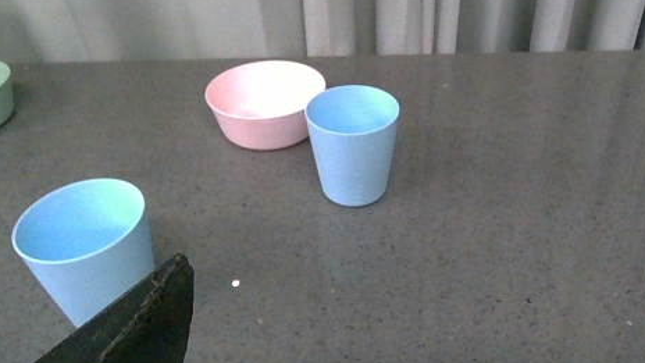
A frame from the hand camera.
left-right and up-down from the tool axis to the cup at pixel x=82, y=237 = left by 8.3 inches, then down by 7.0 inches
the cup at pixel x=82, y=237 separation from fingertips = 13.8 inches
